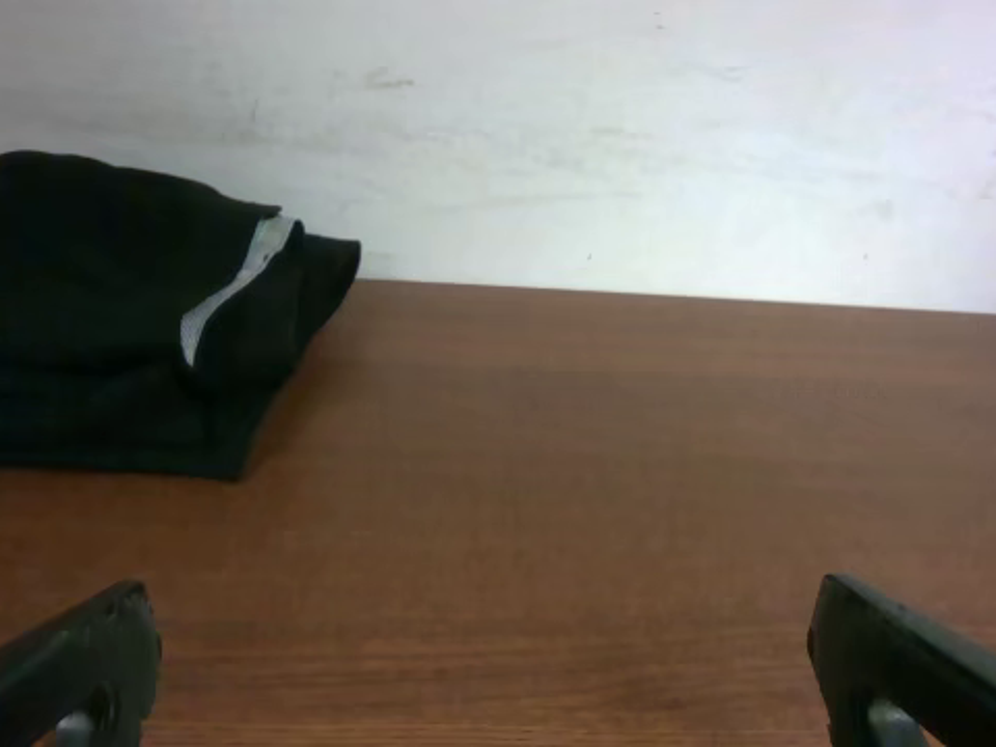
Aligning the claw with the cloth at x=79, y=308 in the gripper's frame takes 21.2 cm left and 4.9 cm down.
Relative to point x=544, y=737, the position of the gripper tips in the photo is higher.
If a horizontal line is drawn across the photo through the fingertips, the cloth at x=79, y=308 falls above it.
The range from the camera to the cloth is 34.6 cm.
